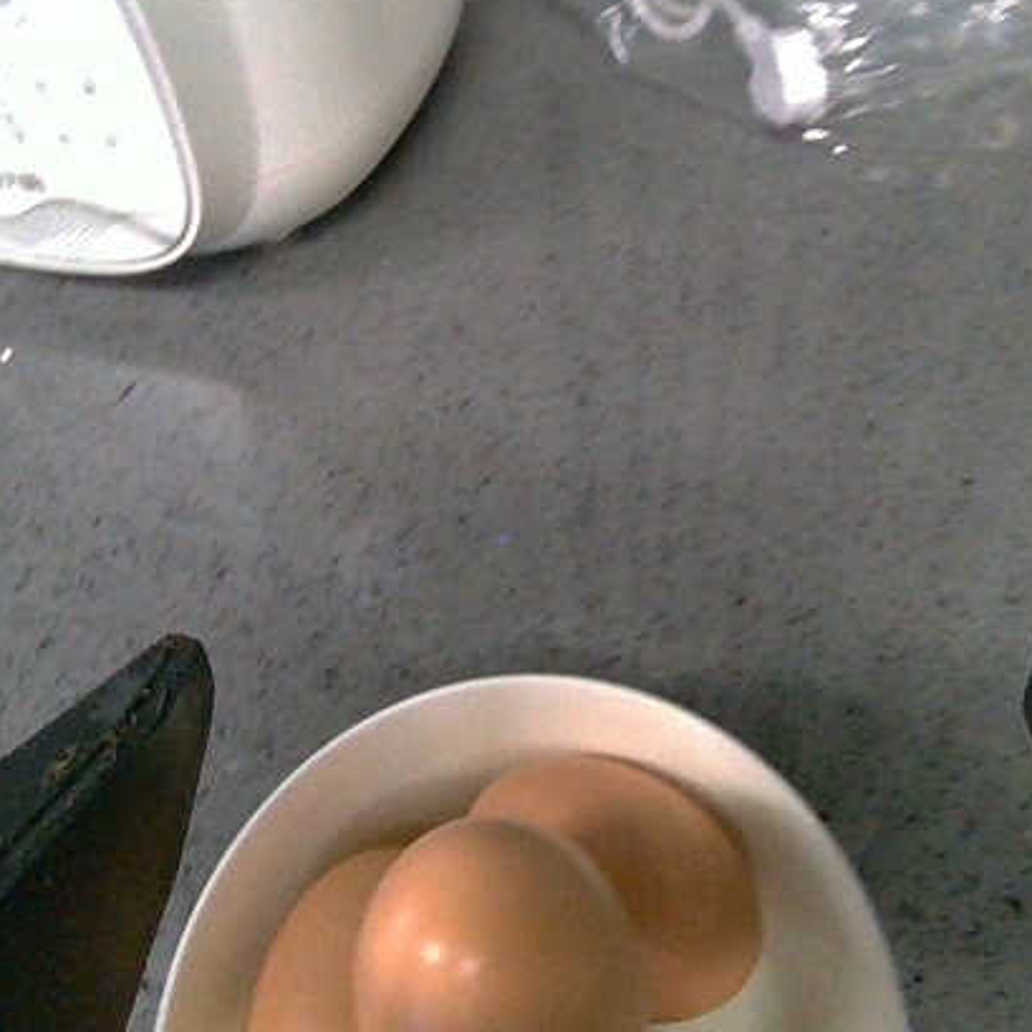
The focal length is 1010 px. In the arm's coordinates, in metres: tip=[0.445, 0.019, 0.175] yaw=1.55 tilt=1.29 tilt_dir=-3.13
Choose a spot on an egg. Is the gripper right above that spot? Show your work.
Egg: at (674, 861)
Spot straight below the gripper: (620, 880)
Offset right in the picture: about 0.009 m
Offset up in the picture: about 0.015 m
Picture right, in the arm's axes = (cos(yaw), sin(yaw)) = (cos(1.55), sin(1.55)) = (0.021, 1.000)
Picture up, in the arm's axes = (-sin(yaw), cos(yaw)) = (-1.000, 0.021)
Move = offset right * picture right + offset up * picture up = 0.009 * (0.021, 1.000) + 0.015 * (-1.000, 0.021) = (-0.015, 0.009) m
New position = tip + move = (0.445, 0.019) + (-0.015, 0.009) = (0.430, 0.028) m
Length of the move = sqrt((-0.015)^2 + 0.009^2) = 0.017 m
Lined up (within 0.02 m)? 0.017 < 0.02, so yes
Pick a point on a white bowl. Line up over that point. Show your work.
White bowl: at (404, 768)
Spot straight below the gripper: (620, 880)
Offset right in the picture: about -0.040 m
Offset up in the picture: about 0.033 m
Picture right, in the arm's axes = (cos(yaw), sin(yaw)) = (cos(1.55), sin(1.55)) = (0.021, 1.000)
Picture up, in the arm's axes = (-sin(yaw), cos(yaw)) = (-1.000, 0.021)
Move = offset right * picture right + offset up * picture up = -0.040 * (0.021, 1.000) + 0.033 * (-1.000, 0.021) = (-0.034, -0.039) m
New position = tip + move = (0.445, 0.019) + (-0.034, -0.039) = (0.411, -0.020) m
Length of the move = sqrt((-0.034)^2 + (-0.039)^2) = 0.052 m
Lined up already (within 0.02 m)? 0.052 >= 0.02, so no
